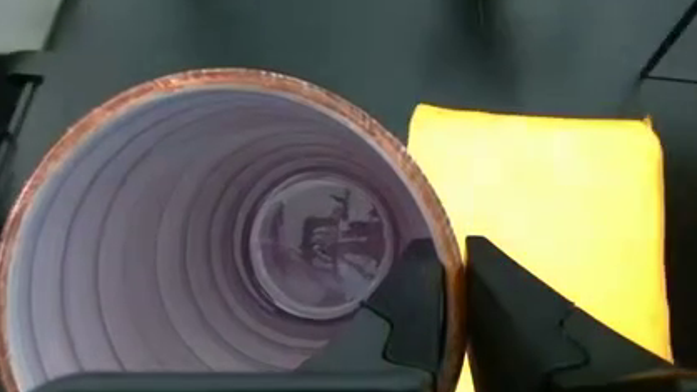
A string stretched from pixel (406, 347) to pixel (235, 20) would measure 47.3 centimetres.
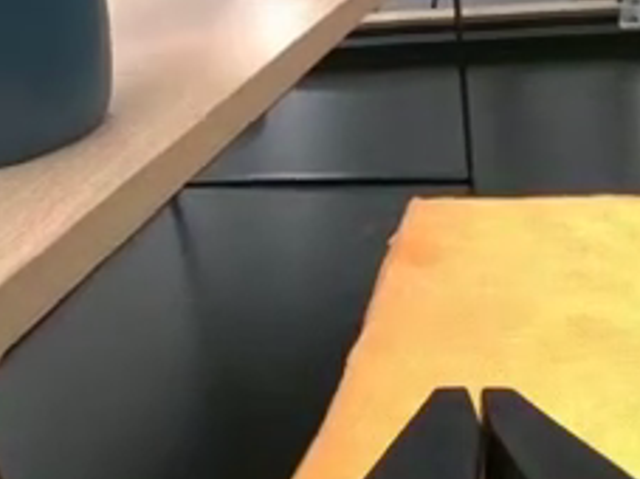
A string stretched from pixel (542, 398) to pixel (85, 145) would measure 18.8 centimetres.
